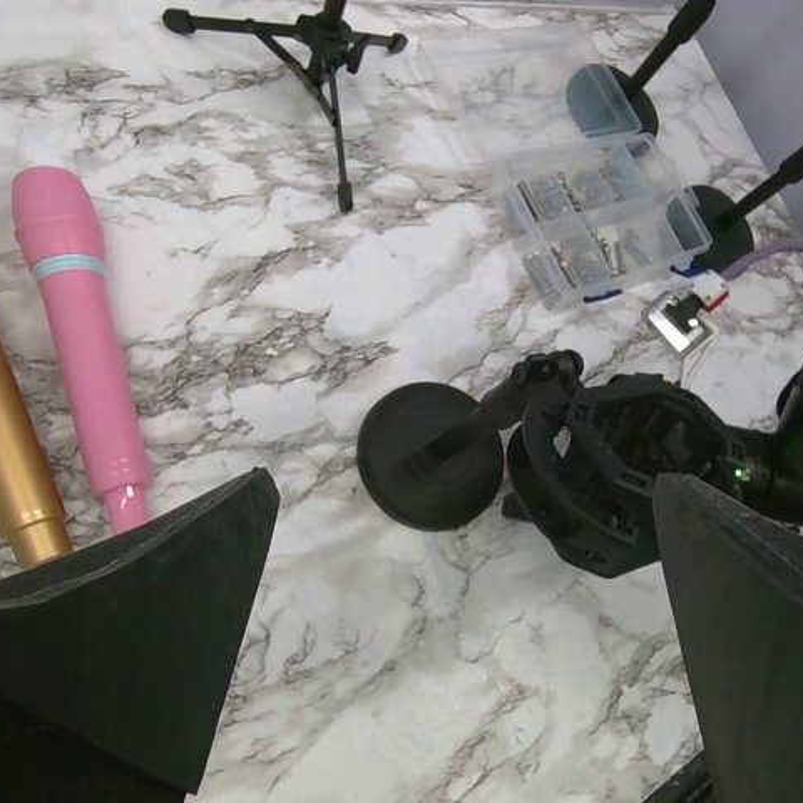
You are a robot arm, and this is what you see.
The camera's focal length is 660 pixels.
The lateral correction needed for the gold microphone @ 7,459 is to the left.
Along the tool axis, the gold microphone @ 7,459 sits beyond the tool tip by 12 cm.
